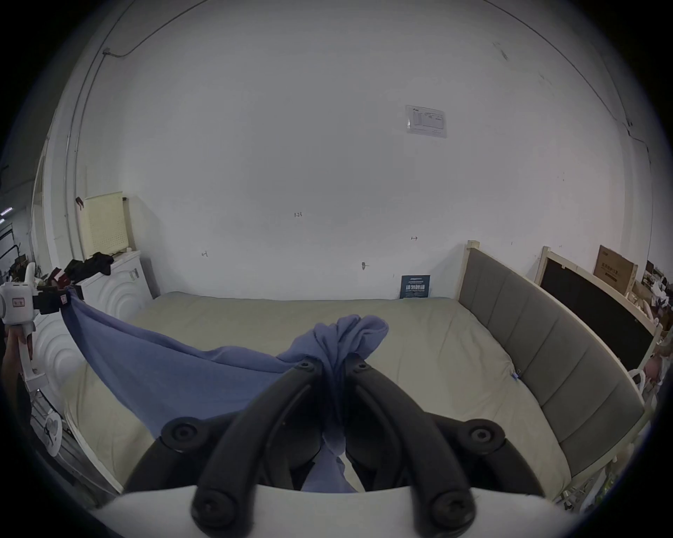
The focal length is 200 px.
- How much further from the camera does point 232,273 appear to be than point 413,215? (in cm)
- Around 15.1 centimetres
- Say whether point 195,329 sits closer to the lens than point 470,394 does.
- No
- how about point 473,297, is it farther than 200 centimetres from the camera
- No
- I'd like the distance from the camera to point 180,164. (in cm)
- Around 85.9 centimetres
